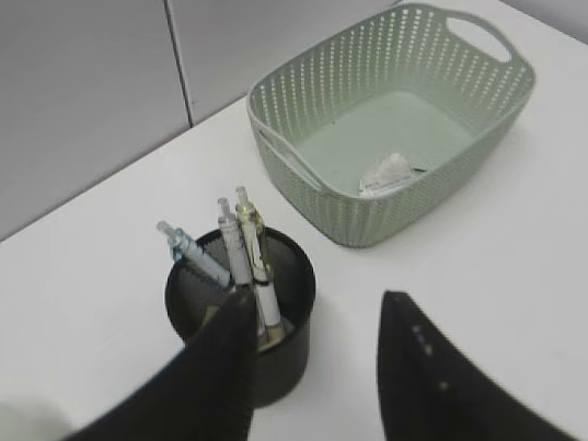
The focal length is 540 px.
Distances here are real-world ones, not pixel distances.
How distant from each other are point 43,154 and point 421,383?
389 millimetres

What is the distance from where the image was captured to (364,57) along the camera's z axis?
477mm

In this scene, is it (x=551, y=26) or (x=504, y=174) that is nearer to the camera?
(x=504, y=174)

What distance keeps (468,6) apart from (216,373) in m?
0.627

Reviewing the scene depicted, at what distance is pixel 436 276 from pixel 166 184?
233 mm

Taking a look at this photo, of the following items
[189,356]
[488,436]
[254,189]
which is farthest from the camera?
[254,189]

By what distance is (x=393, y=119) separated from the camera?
1.646ft

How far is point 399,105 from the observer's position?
0.511 m

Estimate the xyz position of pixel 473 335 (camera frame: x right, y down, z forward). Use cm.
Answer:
(12.7, 8.1, 38.5)

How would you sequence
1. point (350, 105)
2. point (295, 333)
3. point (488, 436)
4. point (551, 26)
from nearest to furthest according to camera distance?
point (488, 436)
point (295, 333)
point (350, 105)
point (551, 26)

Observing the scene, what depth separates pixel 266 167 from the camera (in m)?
0.431

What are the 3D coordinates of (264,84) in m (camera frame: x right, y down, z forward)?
(-0.023, -0.104, 0.406)

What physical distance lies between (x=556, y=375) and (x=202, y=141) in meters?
0.335

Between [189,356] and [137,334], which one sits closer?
[189,356]

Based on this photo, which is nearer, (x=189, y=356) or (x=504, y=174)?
(x=189, y=356)

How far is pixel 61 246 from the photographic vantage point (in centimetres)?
42.6

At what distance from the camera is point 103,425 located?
0.237 feet

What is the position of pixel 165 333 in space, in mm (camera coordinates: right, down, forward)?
(-90, 79, 388)

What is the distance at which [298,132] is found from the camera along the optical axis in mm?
478

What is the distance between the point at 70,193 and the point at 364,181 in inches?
9.59

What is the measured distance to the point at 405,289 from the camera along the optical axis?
15.94 inches

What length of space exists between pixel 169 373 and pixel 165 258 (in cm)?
34.3

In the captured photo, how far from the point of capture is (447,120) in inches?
19.65
